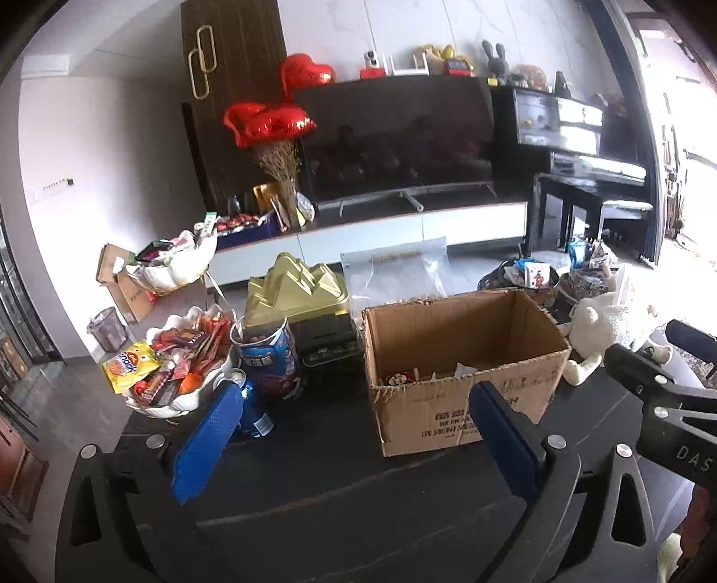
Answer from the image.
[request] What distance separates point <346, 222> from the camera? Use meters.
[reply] 1.39 m
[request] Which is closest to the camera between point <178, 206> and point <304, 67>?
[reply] point <304, 67>
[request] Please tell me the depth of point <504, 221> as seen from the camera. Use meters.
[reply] 1.39 m
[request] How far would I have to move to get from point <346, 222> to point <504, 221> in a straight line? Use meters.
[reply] 0.89 m
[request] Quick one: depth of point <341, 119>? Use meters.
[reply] 1.34 m
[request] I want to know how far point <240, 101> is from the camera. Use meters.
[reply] 1.28 m
